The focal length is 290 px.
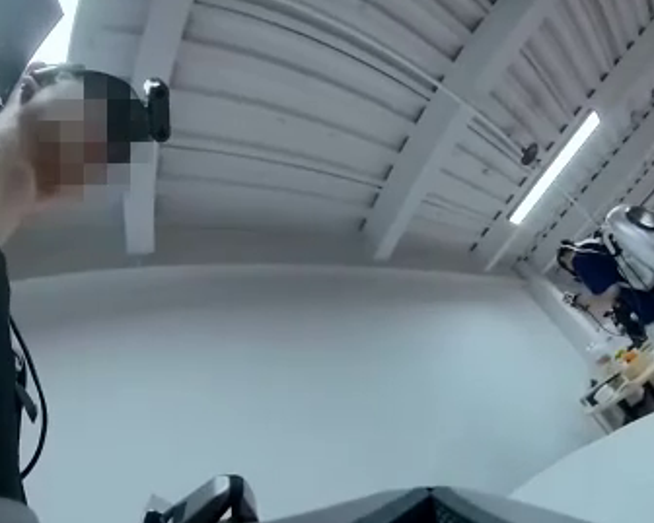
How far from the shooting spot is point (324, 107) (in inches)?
74.89

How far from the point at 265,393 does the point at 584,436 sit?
282.6cm

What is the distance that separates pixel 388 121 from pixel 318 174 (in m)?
0.61

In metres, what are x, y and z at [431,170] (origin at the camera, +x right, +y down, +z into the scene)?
(0.708, -0.689, 2.074)

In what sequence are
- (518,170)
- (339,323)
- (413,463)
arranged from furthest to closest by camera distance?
(518,170), (339,323), (413,463)

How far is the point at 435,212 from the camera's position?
9.335 feet

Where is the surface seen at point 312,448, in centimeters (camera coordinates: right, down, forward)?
(-11.8, 85.9, 123.3)

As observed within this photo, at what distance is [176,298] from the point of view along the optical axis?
1739mm

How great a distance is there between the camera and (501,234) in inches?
126.35

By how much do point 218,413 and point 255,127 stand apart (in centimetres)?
157.2

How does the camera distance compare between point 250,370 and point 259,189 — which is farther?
point 259,189

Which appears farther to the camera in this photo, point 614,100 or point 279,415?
point 614,100

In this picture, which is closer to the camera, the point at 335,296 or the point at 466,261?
the point at 335,296

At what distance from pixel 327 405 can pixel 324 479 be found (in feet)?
1.30

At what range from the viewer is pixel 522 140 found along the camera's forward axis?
253.4 centimetres

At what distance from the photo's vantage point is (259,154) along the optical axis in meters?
1.97

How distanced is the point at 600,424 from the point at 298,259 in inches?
134.86

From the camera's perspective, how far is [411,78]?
1908 mm

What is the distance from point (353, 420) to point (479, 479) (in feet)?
2.81

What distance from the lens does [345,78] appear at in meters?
1.81

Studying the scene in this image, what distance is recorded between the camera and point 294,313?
192.4cm

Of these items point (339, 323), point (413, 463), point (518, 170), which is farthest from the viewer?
point (518, 170)

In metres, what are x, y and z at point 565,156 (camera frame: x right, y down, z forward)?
(1.858, -1.025, 1.953)
